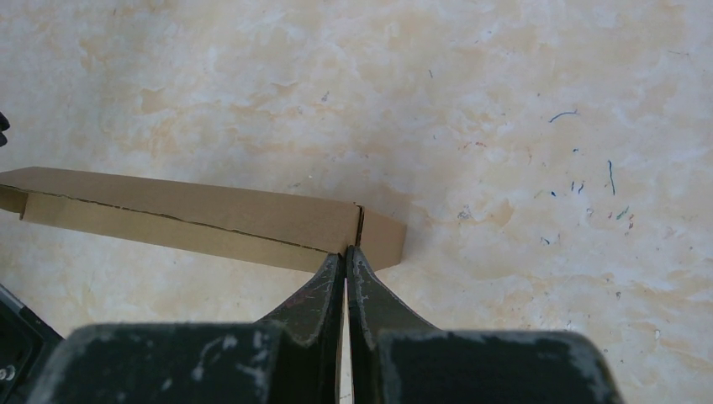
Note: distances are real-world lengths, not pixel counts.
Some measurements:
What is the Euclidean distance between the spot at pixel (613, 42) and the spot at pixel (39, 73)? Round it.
58 cm
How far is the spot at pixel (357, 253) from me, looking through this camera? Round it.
13 cm
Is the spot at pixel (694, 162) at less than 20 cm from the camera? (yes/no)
No
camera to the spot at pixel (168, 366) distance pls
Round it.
3 cm
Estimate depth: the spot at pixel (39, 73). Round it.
42 cm
